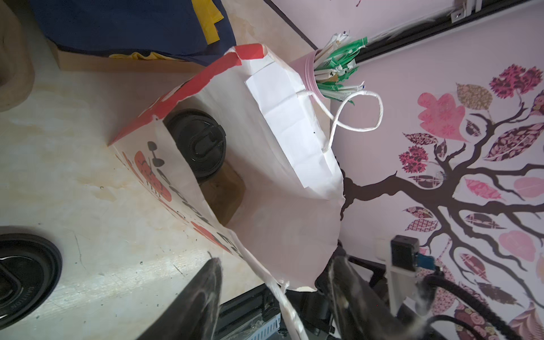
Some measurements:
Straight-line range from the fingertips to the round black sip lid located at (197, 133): 18 cm.
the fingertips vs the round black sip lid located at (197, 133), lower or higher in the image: Lower.
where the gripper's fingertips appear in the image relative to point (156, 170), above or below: Below.
